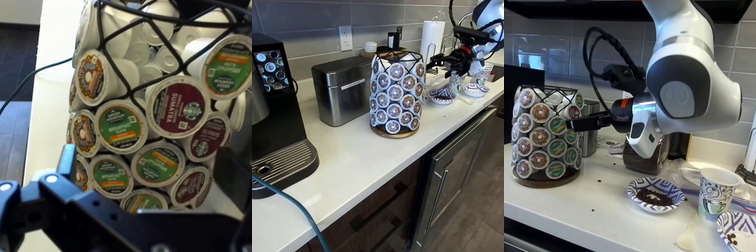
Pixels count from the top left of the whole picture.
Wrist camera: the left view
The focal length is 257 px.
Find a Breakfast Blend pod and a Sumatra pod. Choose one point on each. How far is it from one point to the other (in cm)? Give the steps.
Breakfast Blend pod: pixel (157, 164), depth ~ 23.1 cm
Sumatra pod: pixel (179, 106), depth ~ 19.6 cm
Gap across the image ~ 5.0 cm
Depth gap = 23.1 - 19.6 = 3.5 cm
Straight-line distance = sqrt(gap across the image**2 + depth gap**2) = sqrt(5.0**2 + 3.5**2) = 6.1 cm
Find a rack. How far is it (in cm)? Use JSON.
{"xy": [182, 66], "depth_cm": 19.7}
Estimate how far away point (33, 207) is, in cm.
11.2
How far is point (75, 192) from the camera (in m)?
0.101
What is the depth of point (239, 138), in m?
0.371
